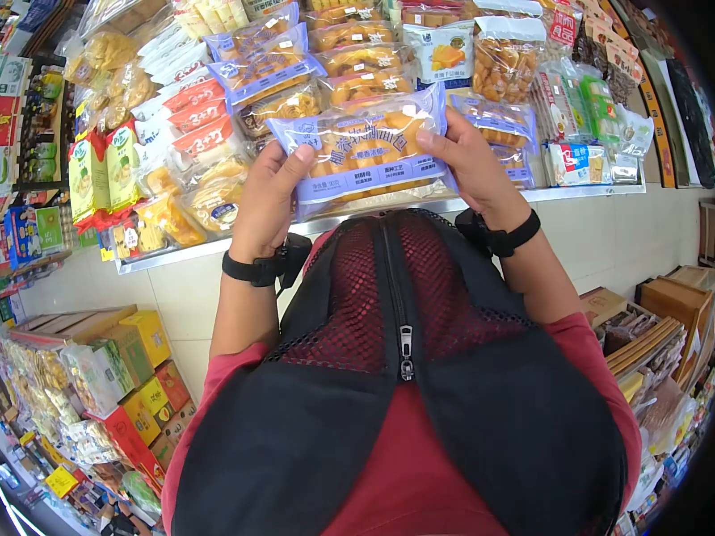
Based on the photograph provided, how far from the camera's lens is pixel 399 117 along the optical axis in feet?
0.842

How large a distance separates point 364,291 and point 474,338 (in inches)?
4.26

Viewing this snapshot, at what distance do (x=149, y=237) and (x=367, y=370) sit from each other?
1.932 ft

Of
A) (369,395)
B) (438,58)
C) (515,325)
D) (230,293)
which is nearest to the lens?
(369,395)

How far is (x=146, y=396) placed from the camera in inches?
43.89

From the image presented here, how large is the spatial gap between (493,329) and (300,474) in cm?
17.8

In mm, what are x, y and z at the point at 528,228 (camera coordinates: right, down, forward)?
(197, -43, 267)

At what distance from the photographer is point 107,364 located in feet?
2.925

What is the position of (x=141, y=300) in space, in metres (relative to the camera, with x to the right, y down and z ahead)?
(-1.366, 0.221, 1.347)

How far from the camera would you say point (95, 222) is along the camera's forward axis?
0.399 meters

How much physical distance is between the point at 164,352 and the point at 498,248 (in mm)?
1809

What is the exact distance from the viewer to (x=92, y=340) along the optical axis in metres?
0.937

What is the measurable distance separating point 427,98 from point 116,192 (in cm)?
65.2

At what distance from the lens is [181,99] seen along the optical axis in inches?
14.99

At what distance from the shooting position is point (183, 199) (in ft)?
1.505

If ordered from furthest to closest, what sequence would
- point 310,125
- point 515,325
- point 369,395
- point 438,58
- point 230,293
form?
point 438,58 > point 230,293 > point 310,125 > point 515,325 > point 369,395

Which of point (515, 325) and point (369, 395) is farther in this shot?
point (515, 325)

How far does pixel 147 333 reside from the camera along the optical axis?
4.122 feet

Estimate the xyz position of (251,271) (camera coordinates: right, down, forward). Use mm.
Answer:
(-115, 4, 284)

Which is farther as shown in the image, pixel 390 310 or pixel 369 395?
pixel 390 310

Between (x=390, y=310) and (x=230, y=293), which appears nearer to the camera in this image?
(x=390, y=310)

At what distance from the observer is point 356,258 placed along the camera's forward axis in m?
0.285

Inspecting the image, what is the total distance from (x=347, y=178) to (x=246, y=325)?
0.203 meters
